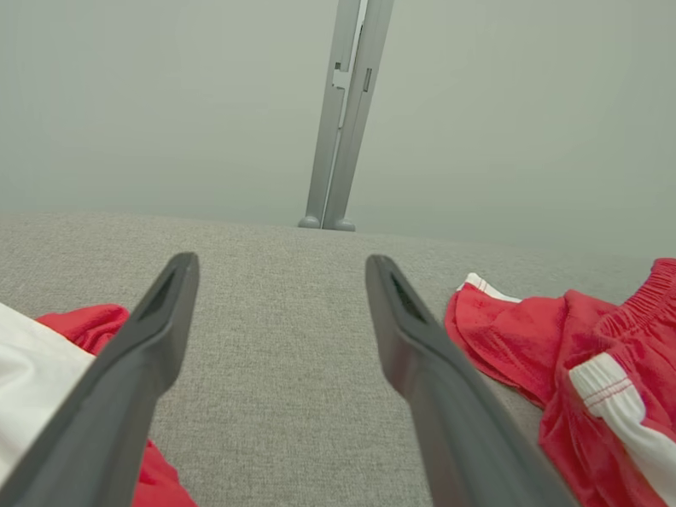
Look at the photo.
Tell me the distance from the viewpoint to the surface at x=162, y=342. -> approx. 76 millimetres
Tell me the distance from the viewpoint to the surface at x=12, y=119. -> approx. 585 millimetres
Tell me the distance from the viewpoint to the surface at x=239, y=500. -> approx. 187 millimetres
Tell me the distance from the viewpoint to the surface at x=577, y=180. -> approx. 813 millimetres
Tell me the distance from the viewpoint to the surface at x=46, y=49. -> approx. 548 millimetres
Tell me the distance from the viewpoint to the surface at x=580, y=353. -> approx. 265 millimetres
